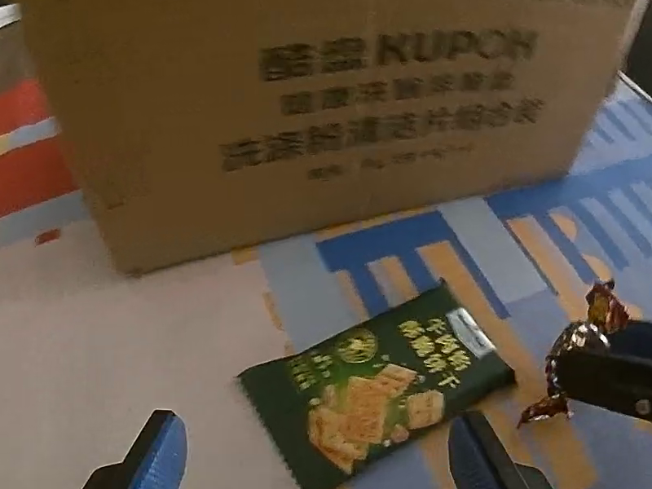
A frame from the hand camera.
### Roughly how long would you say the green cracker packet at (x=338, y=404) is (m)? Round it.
~0.08m.

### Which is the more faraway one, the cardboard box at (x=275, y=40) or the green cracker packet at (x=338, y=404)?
The green cracker packet.

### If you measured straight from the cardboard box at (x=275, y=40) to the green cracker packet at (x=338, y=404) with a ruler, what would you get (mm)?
~117mm.

